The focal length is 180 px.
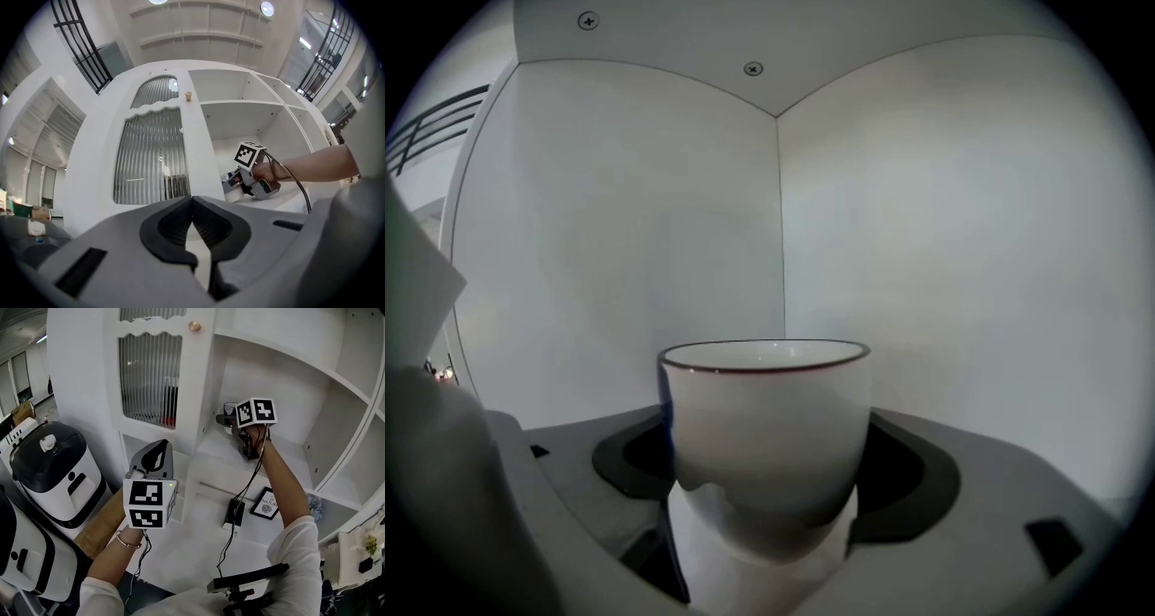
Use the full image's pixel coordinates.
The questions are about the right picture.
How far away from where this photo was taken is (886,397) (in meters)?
0.117

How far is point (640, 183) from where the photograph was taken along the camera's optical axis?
0.289 feet

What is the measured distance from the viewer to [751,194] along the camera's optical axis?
145 millimetres

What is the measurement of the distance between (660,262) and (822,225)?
0.403 ft

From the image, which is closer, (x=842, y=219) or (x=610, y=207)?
(x=610, y=207)

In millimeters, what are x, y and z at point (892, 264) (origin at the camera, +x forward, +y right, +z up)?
(107, 80, 28)

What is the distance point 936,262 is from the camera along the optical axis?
86 mm

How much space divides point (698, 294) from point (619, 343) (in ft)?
0.198

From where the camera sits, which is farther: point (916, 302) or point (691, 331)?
point (691, 331)

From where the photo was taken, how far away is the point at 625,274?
91 millimetres

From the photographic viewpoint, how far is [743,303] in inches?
5.91

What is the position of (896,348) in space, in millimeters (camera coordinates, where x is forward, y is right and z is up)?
(111, 86, -28)

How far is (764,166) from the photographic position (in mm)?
150

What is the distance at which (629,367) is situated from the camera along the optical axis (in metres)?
0.095

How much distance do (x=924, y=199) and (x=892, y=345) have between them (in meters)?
0.097

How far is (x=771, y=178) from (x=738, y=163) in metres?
0.037
